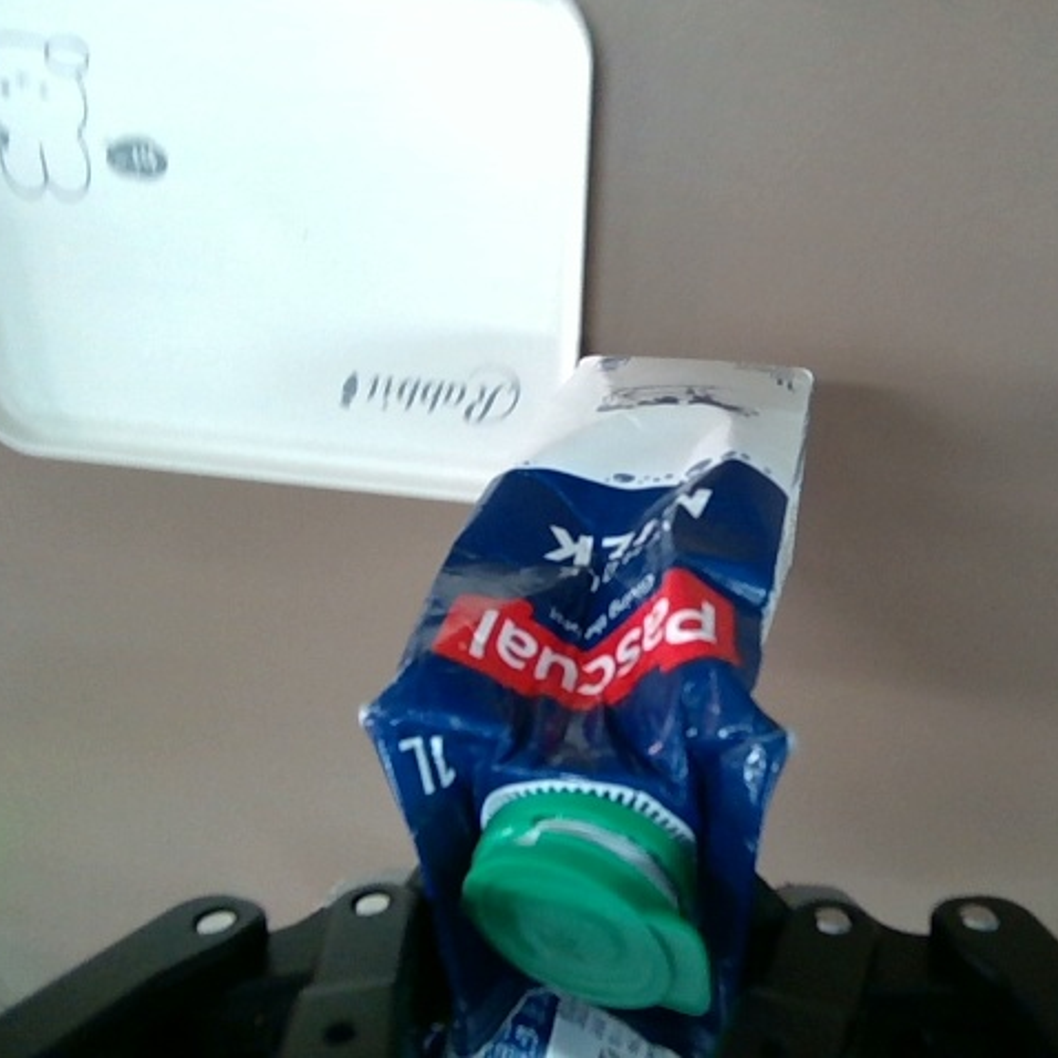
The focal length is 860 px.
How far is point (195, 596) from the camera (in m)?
0.465
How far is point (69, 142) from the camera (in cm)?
37.5
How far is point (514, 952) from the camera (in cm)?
11.6
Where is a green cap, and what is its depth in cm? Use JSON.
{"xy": [578, 890], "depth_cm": 10.5}
